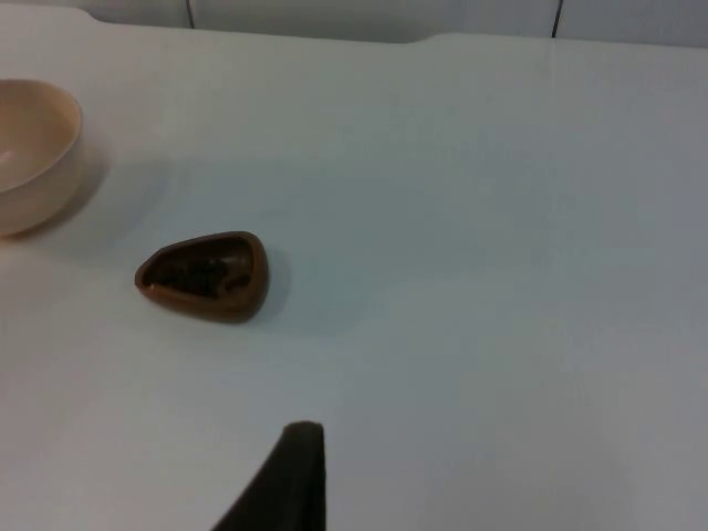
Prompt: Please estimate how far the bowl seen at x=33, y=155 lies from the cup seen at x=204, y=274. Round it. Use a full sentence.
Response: The bowl seen at x=33, y=155 and the cup seen at x=204, y=274 are 22 cm apart.

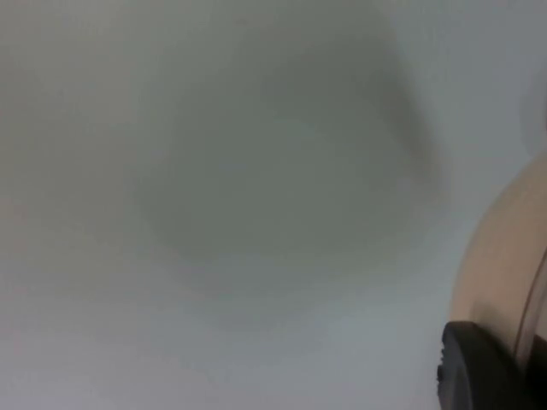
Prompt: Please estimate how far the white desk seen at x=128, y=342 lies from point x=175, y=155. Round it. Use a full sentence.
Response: The white desk seen at x=128, y=342 and point x=175, y=155 are 10 cm apart.

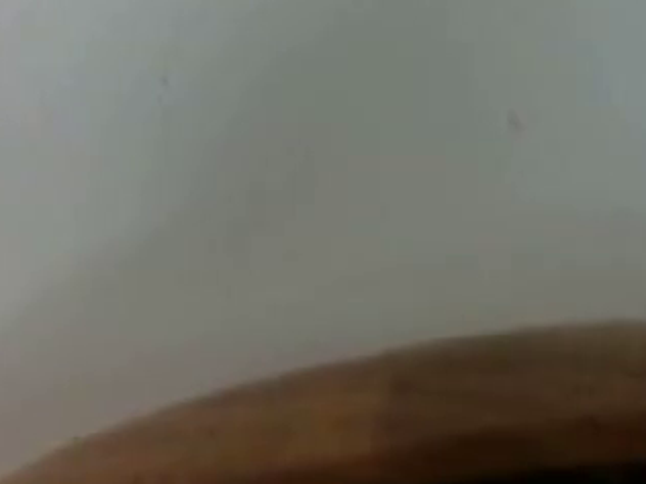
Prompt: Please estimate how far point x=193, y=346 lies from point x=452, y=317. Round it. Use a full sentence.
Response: Point x=193, y=346 and point x=452, y=317 are 3 cm apart.

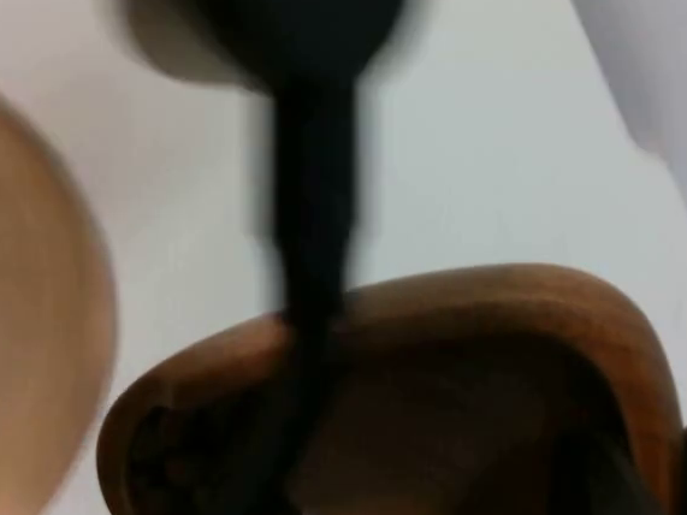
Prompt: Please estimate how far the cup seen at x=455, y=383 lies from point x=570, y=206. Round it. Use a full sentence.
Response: The cup seen at x=455, y=383 and point x=570, y=206 are 40 cm apart.

